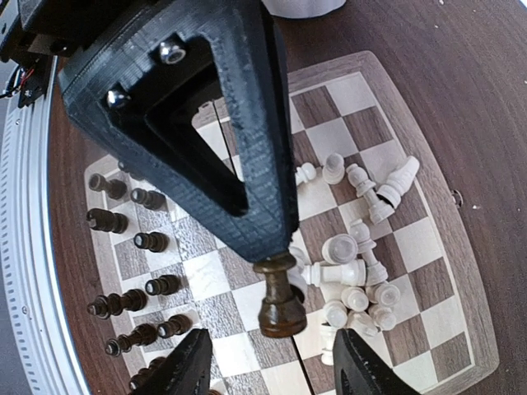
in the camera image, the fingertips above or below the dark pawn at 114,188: below
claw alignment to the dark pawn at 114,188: 12.9cm to the left, 0.9cm up
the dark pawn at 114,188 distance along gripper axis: 12.9cm
